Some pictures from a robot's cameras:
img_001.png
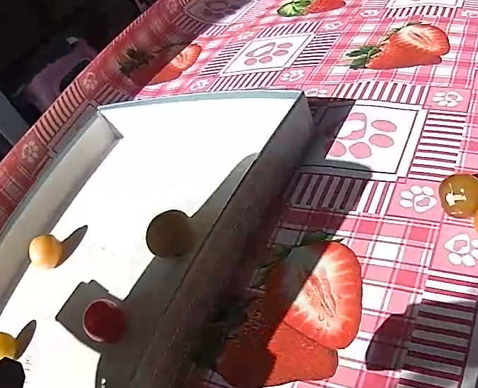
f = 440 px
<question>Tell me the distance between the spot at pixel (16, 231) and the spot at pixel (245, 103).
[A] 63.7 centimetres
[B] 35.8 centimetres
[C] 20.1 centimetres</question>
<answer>[C] 20.1 centimetres</answer>
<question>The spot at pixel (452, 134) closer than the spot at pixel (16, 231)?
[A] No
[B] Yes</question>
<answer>[B] Yes</answer>
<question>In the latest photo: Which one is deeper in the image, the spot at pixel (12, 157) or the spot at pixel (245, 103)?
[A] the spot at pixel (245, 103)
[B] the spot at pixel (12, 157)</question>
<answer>[B] the spot at pixel (12, 157)</answer>
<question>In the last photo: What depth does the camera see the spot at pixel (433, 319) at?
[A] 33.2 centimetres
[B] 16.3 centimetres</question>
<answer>[B] 16.3 centimetres</answer>
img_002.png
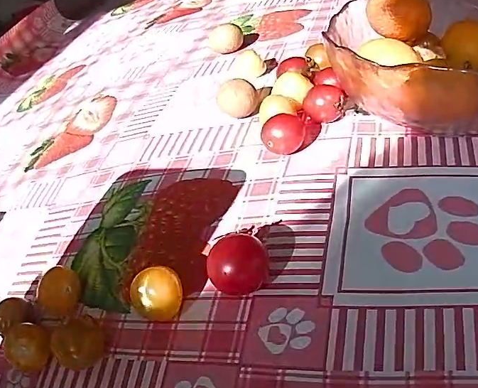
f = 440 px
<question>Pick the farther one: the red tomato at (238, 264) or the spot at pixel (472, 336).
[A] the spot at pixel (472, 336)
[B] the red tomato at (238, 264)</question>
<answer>[B] the red tomato at (238, 264)</answer>
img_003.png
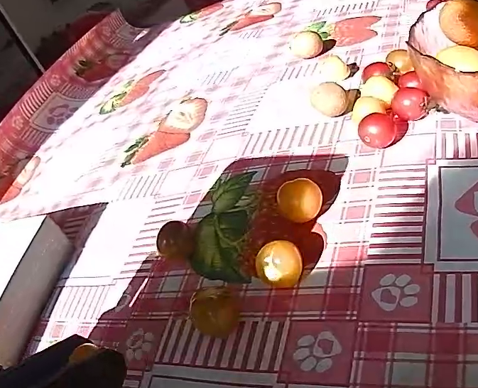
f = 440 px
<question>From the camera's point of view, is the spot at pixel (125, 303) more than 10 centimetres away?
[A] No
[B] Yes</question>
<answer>[B] Yes</answer>
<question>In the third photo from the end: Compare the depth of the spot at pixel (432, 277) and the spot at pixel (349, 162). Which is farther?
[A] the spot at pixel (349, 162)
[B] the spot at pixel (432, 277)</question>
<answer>[A] the spot at pixel (349, 162)</answer>
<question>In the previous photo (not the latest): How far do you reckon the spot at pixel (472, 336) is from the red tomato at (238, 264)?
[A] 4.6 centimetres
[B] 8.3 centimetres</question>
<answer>[B] 8.3 centimetres</answer>
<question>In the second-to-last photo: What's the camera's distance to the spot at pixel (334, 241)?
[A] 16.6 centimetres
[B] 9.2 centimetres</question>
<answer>[A] 16.6 centimetres</answer>
